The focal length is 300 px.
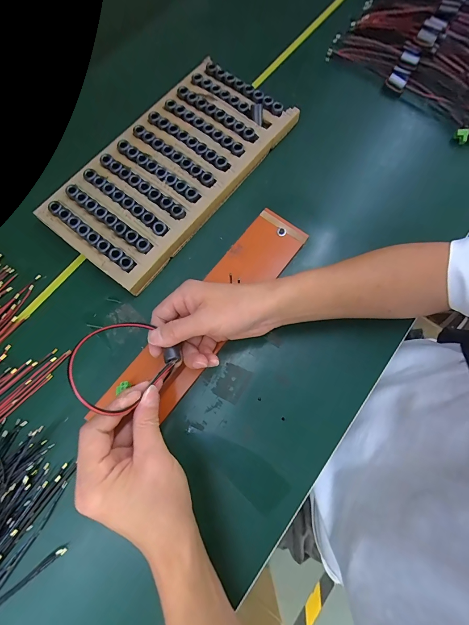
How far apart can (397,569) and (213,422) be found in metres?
0.199

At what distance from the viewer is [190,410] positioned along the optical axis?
34.5cm

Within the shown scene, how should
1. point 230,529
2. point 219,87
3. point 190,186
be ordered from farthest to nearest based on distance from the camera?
point 219,87
point 190,186
point 230,529

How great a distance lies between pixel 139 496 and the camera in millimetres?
226

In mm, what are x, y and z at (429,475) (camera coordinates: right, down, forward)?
(158, 132, 241)

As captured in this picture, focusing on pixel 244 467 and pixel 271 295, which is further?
pixel 244 467

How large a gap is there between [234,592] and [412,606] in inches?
6.43

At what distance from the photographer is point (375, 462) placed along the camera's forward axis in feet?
1.042

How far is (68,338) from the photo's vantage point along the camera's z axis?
1.202 feet

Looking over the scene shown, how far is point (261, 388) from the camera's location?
13.96 inches

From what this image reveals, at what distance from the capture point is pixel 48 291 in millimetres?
386

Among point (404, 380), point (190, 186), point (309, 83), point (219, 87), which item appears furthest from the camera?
point (309, 83)

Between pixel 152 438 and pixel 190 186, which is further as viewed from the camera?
pixel 190 186

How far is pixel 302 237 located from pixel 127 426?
1.003 feet

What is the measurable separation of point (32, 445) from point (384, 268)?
16.82 inches

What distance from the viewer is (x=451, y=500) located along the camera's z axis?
208 mm

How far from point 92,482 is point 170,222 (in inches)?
11.48

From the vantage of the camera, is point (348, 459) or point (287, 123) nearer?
point (348, 459)

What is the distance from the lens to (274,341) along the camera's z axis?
14.39 inches

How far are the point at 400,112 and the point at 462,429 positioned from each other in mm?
487

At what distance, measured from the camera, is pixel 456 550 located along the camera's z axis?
180 mm

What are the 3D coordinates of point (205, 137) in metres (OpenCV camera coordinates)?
(-0.040, -0.244, 0.416)

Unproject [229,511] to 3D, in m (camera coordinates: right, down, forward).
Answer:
(-0.005, 0.211, 0.315)
